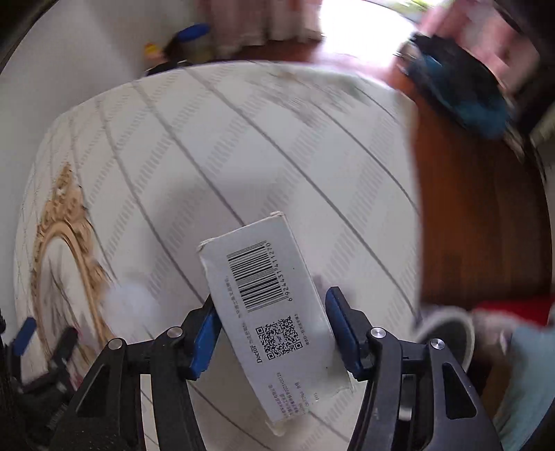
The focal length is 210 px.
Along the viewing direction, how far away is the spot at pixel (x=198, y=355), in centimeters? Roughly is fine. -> 7 cm, roughly.
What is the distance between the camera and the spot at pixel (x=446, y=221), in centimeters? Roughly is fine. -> Its depth is about 67 cm.
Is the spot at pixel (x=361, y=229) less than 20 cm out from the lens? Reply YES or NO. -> YES.
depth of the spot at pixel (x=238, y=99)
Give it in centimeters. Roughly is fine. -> It's about 16 cm away.
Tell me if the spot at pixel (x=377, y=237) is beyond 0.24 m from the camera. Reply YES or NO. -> NO.
